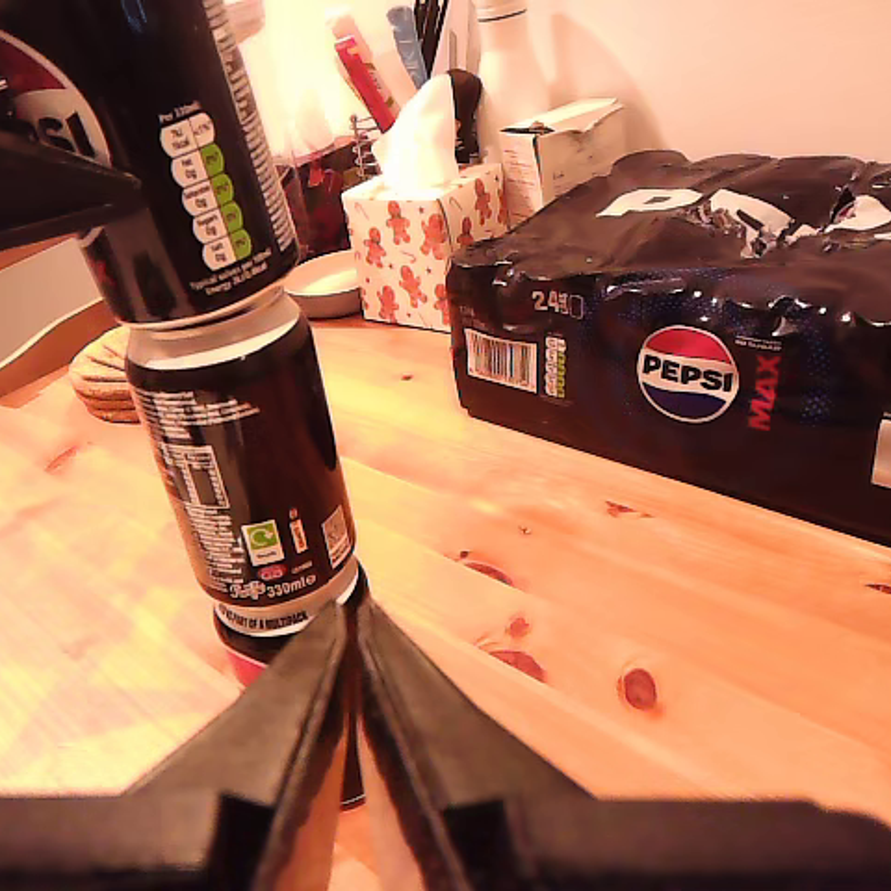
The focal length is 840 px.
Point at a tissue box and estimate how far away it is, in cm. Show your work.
Position in the image: (405, 236)
Opposite edges: (422, 192), (439, 328)
Apparent size = sqrt((439 - 422)^2 + (328 - 192)^2) = 137 px
Physical size ≈ 12.1 cm
Distance from the camera = focal length * physical size / apparent size = 840 * 12.1 / 137 = 74.2 cm
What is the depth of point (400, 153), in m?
0.73
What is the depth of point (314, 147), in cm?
92.9
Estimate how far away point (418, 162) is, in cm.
72.0
